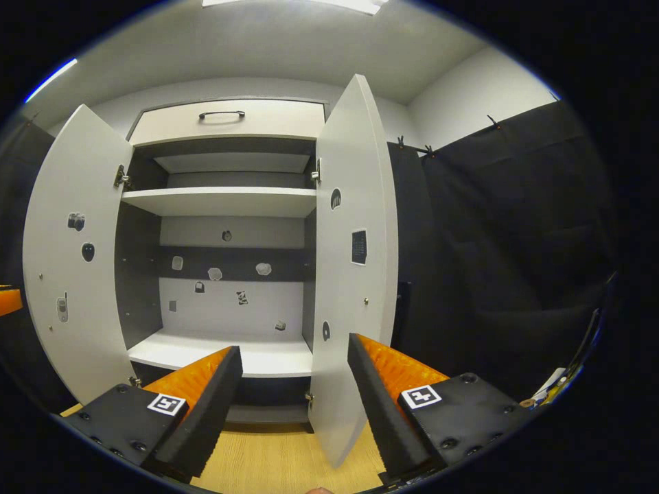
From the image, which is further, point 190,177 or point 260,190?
point 190,177

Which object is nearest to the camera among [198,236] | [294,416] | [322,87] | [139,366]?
[139,366]

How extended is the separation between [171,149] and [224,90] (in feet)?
4.201

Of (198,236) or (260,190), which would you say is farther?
(198,236)

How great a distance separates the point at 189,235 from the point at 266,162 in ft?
1.153

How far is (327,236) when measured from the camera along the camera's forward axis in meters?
0.377

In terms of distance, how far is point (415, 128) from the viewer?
1509 mm

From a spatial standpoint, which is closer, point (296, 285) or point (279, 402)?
point (279, 402)

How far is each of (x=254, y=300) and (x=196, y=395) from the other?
2.028ft

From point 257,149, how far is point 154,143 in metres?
0.255

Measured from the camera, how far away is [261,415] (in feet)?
1.323

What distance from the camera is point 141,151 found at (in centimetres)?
33.8

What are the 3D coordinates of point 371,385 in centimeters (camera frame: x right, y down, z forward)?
(2.5, 7.6, 8.8)

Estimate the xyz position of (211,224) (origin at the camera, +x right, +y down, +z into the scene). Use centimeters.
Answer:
(-36.8, -8.5, 61.4)

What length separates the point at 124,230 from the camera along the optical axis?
341mm

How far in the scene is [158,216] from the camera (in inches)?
20.55

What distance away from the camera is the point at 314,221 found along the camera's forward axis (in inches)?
21.77

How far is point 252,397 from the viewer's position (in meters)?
0.461

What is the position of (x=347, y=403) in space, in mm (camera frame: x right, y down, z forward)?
(38, 245, 233)

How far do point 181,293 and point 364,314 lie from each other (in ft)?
1.993

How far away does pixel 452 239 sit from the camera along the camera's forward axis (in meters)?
0.939

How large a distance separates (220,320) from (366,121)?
69.8cm

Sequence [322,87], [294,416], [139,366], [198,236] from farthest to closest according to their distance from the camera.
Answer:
[322,87] > [198,236] > [294,416] > [139,366]
